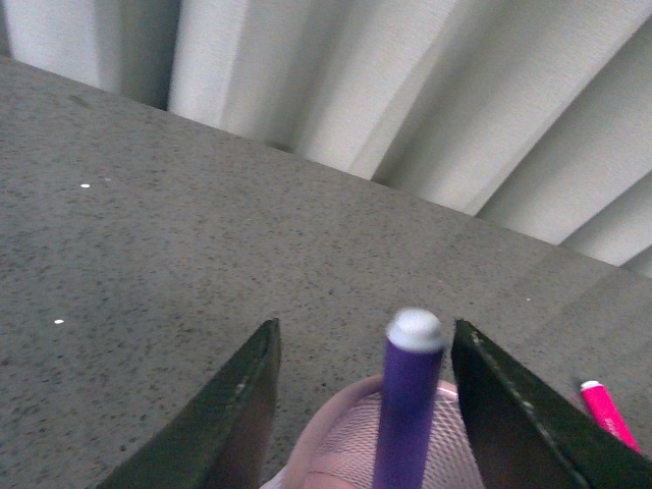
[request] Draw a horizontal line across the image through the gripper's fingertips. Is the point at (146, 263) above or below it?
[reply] above
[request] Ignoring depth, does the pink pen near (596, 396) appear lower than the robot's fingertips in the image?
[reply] yes
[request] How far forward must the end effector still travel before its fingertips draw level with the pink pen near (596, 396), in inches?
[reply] 5.3 in
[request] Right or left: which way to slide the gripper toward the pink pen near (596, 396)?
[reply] right
